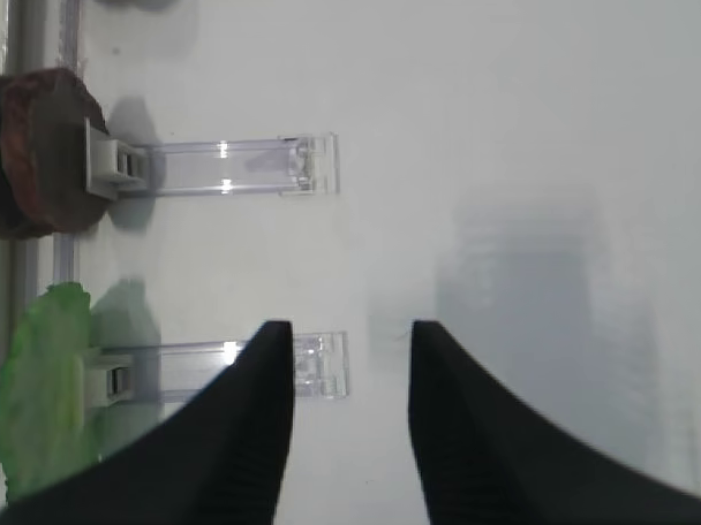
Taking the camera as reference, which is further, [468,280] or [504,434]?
[468,280]

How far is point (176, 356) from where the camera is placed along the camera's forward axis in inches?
13.67

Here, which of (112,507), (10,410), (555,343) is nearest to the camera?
(112,507)

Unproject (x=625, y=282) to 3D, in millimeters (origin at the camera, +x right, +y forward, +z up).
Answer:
(166, 342, -12)

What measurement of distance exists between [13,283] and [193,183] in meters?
0.124

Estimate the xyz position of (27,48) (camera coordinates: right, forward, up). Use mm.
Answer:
(-209, 363, 139)

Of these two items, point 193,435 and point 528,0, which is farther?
point 528,0

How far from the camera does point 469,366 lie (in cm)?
9.7

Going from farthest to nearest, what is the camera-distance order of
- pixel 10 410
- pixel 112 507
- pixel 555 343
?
1. pixel 555 343
2. pixel 10 410
3. pixel 112 507

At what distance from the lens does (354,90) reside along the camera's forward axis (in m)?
0.357

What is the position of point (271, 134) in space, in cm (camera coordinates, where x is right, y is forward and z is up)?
(-5.0, 35.6, 8.2)

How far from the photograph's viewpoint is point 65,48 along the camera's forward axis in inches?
14.37

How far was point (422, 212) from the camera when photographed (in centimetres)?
34.9

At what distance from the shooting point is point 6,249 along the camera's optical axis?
1.135 ft

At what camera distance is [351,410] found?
0.342 m

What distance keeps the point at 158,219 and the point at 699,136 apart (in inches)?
13.39

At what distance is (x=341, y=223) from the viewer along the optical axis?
350 millimetres

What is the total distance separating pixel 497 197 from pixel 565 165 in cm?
4.7

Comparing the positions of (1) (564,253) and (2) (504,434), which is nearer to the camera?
(2) (504,434)

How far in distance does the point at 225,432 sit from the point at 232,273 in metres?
0.279

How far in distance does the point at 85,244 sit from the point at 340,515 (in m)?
0.226

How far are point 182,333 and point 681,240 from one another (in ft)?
1.014

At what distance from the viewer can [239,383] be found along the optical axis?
0.298 feet
